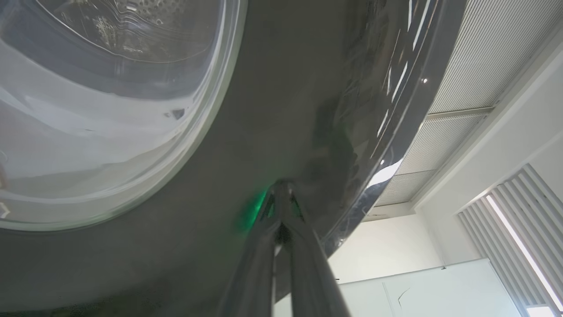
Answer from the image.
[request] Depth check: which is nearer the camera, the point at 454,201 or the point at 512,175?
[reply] The point at 512,175
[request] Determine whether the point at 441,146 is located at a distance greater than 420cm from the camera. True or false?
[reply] False
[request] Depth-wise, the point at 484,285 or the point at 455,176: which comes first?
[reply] The point at 484,285
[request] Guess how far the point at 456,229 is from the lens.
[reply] About 214cm
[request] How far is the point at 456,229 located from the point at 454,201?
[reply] About 29cm
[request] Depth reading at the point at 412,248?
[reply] About 238cm
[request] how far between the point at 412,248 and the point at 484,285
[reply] About 122cm
